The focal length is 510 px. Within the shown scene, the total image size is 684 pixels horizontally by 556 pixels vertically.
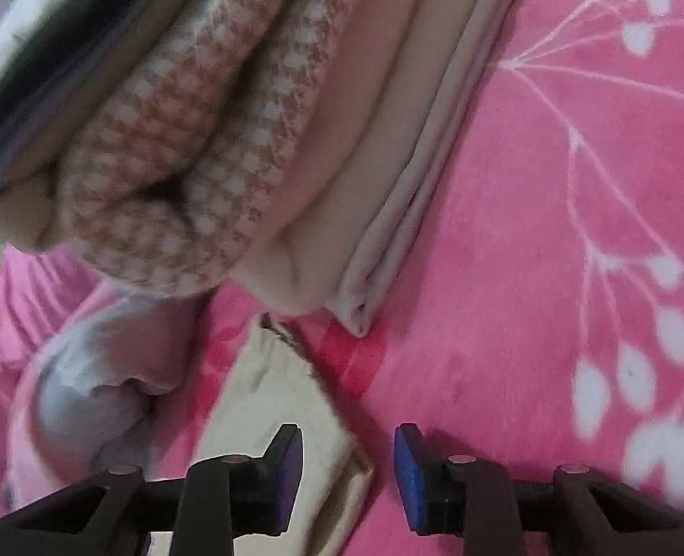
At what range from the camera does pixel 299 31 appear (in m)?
0.191

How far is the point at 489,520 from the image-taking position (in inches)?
2.79

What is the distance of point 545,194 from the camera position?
0.157 meters

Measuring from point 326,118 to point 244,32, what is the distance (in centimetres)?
5.0

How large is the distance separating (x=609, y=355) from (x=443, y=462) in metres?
0.052

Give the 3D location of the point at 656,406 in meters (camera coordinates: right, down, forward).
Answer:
(0.070, 0.027, 0.096)

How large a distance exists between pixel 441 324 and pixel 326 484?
0.239 ft

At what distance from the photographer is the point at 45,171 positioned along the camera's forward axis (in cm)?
18.8

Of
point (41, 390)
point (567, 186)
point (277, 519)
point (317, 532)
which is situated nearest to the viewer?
point (277, 519)

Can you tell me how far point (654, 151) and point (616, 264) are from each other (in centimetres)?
3.5

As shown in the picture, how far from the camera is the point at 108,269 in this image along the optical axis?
19.0 centimetres

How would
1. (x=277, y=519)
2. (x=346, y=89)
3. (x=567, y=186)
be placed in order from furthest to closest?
1. (x=346, y=89)
2. (x=567, y=186)
3. (x=277, y=519)

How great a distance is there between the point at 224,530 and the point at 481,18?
22.9 cm

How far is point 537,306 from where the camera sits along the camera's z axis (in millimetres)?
143

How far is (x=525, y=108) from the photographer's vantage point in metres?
0.181

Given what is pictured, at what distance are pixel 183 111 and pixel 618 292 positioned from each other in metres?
0.166

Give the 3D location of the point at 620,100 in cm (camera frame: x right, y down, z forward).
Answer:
(8.6, -5.7, 13.7)

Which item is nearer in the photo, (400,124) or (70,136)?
(70,136)

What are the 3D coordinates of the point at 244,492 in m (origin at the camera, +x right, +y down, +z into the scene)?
(-0.019, 0.041, 0.091)

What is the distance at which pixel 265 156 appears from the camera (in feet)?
0.645

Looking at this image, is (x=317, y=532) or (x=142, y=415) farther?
(x=142, y=415)

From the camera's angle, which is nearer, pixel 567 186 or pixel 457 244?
pixel 567 186

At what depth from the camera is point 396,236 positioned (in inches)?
9.00
